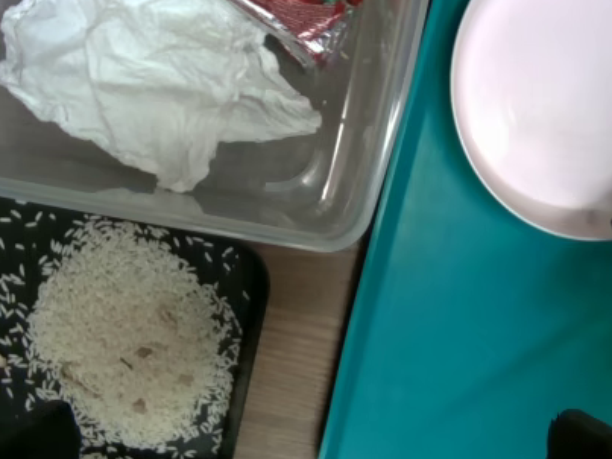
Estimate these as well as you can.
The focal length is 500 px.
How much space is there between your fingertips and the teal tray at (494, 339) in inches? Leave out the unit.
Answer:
10.3
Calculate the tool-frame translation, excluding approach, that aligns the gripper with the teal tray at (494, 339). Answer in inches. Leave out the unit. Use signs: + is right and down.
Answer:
[4.7, 4.8]
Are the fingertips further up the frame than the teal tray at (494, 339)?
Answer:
no
